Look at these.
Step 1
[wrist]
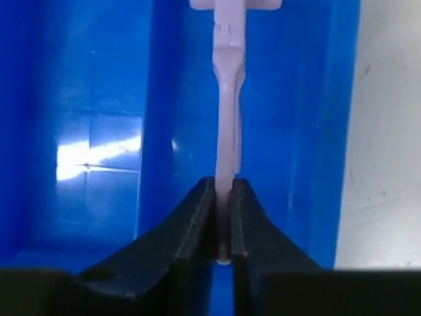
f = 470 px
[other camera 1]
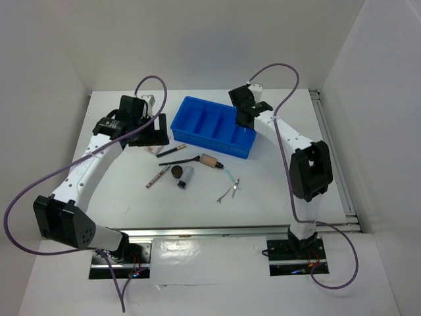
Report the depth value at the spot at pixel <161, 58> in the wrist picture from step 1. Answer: 241 millimetres
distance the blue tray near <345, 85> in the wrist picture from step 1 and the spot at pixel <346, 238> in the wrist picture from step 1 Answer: 123 millimetres
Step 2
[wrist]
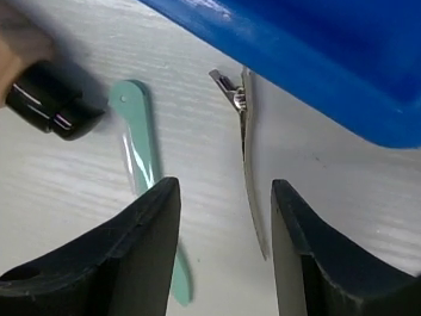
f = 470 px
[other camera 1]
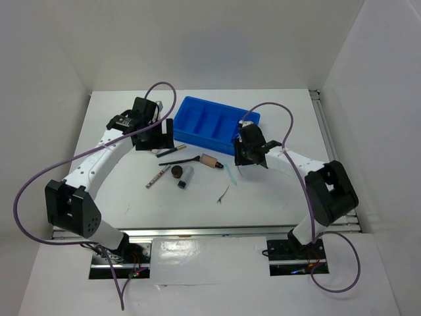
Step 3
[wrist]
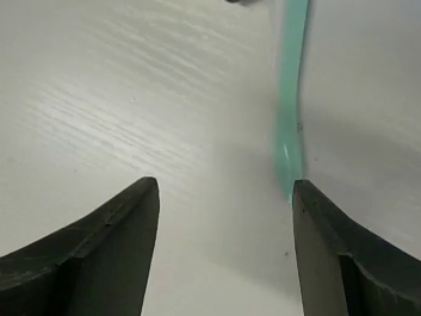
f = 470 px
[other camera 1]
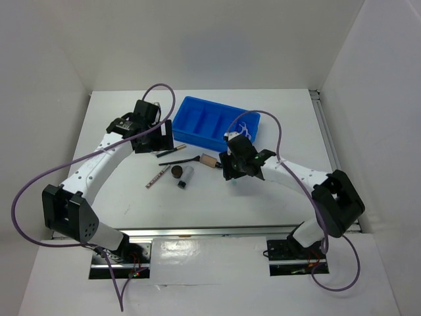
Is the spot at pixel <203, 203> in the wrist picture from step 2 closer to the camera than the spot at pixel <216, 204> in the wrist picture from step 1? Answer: nope
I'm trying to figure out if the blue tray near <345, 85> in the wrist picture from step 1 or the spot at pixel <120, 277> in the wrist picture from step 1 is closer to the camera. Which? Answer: the spot at pixel <120, 277> in the wrist picture from step 1
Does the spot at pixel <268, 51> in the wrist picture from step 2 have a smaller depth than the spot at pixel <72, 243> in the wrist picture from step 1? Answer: yep
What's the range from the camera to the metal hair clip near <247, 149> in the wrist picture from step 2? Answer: 192 millimetres
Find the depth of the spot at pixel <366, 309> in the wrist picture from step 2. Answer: 43 millimetres
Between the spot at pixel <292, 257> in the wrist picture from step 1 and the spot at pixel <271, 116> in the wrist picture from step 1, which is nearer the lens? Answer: the spot at pixel <292, 257> in the wrist picture from step 1
